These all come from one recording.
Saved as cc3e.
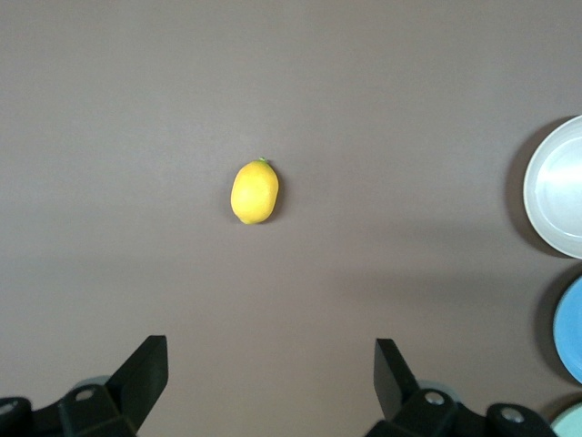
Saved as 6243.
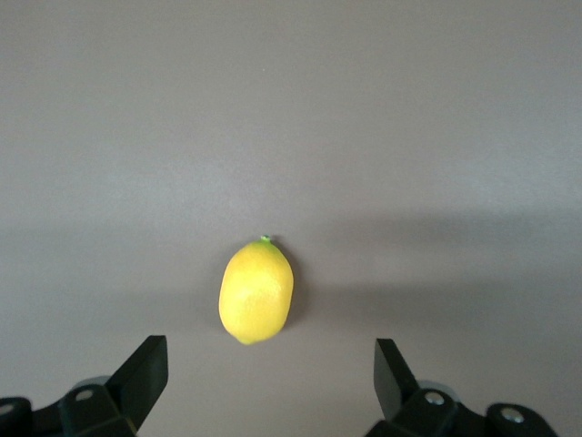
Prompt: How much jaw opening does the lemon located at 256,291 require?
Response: 6 cm

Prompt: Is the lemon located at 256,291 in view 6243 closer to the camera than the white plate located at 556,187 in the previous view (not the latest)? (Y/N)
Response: Y

